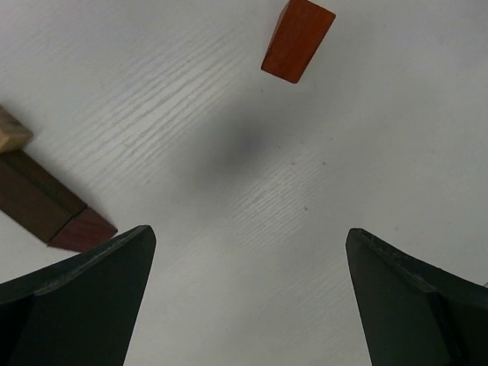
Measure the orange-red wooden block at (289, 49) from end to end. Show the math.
Actual size ≈ 5.1 cm
Edges: (277, 76), (313, 3)
Size in pixels = √((313 - 277)² + (76 - 3)²) = 81 px
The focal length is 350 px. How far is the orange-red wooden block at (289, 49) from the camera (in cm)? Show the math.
Distance from the camera = focal length · actual size / size in pixels = 350 · 5.1 / 81 = 22.0 cm
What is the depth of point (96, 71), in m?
0.235
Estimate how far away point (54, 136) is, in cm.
24.2
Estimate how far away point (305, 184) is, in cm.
27.6
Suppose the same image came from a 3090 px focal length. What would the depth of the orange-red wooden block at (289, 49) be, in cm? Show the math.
Distance from the camera = focal length · actual size / size in pixels = 3090 · 5.1 / 81 = 194.6 cm
